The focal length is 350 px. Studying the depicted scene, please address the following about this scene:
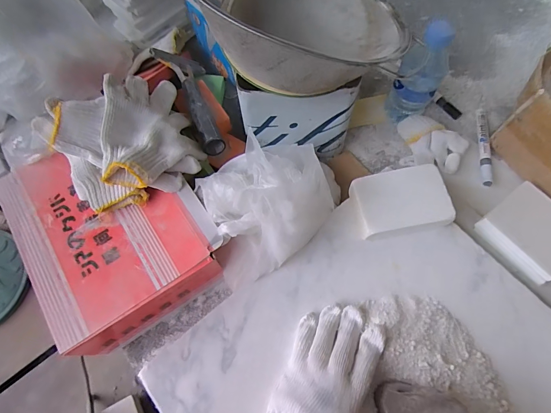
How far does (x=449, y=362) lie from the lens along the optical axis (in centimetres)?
38.6

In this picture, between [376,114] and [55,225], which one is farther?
[376,114]

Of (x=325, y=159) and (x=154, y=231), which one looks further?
(x=325, y=159)

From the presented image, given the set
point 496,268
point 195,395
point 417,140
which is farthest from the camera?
point 417,140

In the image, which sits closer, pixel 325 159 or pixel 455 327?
pixel 455 327

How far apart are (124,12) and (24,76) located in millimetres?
219

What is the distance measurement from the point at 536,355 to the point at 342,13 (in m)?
0.457

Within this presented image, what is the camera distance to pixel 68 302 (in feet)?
1.221

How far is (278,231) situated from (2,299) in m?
1.271

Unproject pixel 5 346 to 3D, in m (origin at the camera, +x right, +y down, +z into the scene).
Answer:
(-0.914, 0.476, 1.143)

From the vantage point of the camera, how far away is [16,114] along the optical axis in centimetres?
48.7

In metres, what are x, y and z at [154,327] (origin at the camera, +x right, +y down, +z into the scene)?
(-0.162, 0.163, 0.459)

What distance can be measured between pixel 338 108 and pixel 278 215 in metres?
0.168

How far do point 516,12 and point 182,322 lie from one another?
0.782 m

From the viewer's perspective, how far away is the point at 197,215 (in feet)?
1.319

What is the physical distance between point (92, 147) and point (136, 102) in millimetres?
77

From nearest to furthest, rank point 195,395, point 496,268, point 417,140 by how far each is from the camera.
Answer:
point 195,395
point 496,268
point 417,140

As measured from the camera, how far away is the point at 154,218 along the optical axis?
40.8 cm

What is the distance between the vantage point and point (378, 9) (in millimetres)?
412

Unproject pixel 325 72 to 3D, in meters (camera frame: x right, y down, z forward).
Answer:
(0.044, -0.120, 0.311)

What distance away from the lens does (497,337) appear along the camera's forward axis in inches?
16.18

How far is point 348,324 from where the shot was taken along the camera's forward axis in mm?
398

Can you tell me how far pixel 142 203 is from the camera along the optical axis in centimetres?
40.9
